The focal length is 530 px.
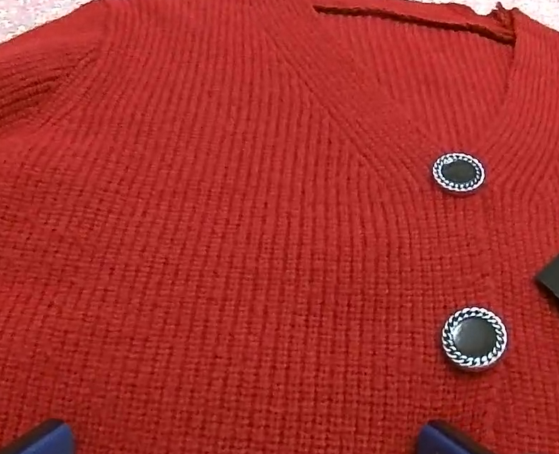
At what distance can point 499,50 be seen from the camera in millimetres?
287

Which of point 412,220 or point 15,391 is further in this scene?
point 412,220

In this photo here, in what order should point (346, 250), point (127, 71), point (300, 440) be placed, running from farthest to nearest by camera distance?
point (127, 71) → point (346, 250) → point (300, 440)

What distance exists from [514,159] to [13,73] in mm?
234

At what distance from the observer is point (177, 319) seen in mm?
162

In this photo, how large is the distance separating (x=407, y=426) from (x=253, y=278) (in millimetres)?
68

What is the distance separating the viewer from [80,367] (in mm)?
150

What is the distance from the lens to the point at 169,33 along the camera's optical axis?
0.264m

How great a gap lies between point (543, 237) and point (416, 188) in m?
0.056

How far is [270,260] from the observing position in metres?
0.179

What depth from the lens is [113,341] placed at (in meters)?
0.156

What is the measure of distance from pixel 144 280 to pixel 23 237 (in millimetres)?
51

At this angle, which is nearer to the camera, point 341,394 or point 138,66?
point 341,394

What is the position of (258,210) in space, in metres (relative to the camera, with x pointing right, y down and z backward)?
(-0.007, -0.006, -0.192)

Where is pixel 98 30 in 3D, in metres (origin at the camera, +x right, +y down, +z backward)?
(-0.094, -0.108, -0.258)

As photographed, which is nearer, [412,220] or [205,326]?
[205,326]

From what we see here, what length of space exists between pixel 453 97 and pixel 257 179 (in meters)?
0.116

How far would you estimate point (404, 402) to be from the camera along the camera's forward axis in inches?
5.84

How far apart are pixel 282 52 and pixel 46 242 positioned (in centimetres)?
15.0

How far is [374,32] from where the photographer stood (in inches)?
11.28

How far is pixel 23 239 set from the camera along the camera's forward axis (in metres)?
0.177

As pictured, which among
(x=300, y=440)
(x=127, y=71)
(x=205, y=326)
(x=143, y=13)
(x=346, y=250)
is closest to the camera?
(x=300, y=440)

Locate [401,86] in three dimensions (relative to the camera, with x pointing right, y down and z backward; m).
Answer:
(0.060, -0.070, -0.250)
